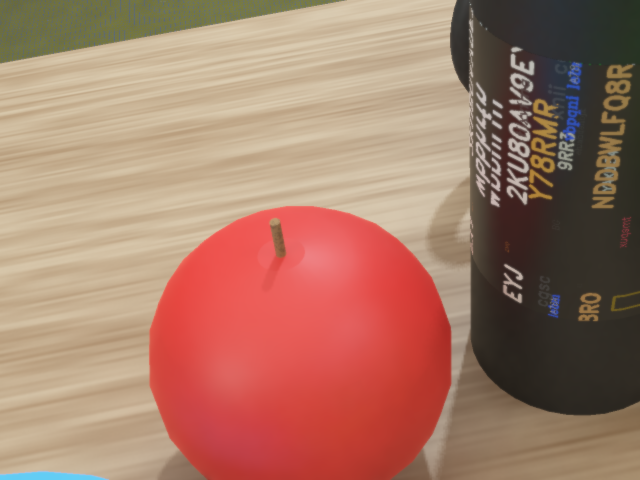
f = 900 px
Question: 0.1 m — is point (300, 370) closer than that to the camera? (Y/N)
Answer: N

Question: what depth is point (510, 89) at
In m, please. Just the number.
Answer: 0.195

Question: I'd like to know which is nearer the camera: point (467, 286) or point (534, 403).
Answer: point (534, 403)

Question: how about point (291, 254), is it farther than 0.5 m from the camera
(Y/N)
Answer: N

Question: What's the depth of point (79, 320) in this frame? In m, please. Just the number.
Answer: 0.306

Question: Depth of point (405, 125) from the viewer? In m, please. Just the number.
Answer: 0.366

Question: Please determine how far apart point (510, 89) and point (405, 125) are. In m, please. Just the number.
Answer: 0.171

